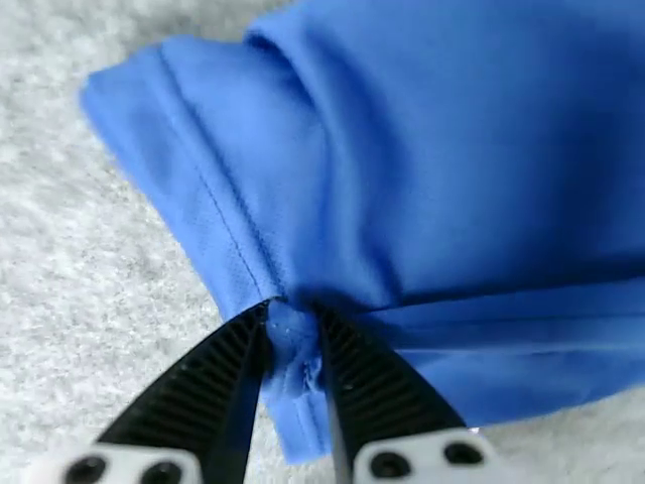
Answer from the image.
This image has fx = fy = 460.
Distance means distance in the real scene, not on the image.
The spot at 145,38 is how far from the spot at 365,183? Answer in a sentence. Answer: The segment joining the spot at 365,183 and the spot at 145,38 has a length of 2.6 inches.
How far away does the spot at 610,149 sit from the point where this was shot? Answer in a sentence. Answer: Measured from the camera, the spot at 610,149 is 4.7 inches away.
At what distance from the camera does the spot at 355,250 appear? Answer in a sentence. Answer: The spot at 355,250 has a depth from the camera of 5.2 inches.
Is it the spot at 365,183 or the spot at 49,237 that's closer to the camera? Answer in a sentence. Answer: The spot at 365,183 and the spot at 49,237 differ in depth, and the closer of them is the spot at 365,183.
